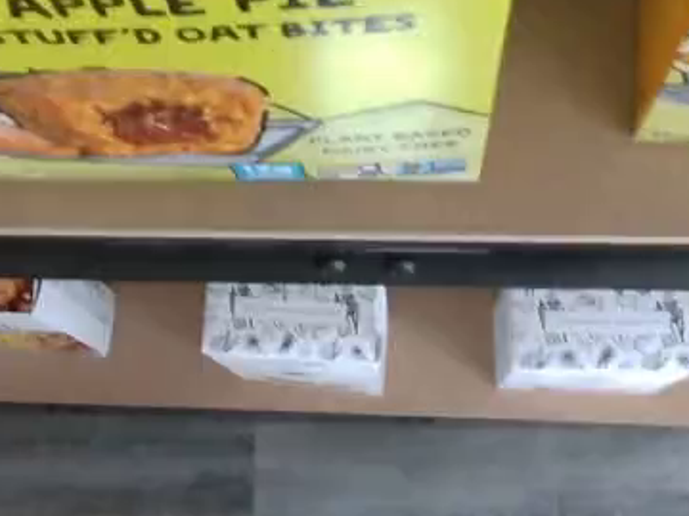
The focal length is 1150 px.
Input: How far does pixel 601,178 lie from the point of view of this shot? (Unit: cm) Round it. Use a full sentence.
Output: Pixel 601,178 has a depth from the camera of 32 cm.
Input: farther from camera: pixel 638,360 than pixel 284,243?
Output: yes
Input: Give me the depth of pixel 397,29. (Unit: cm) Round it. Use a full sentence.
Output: Along the camera's viewing axis, pixel 397,29 is 23 cm out.
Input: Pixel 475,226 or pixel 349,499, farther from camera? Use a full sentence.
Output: In terms of distance to the camera, between pixel 475,226 and pixel 349,499 the larger belongs to pixel 349,499.
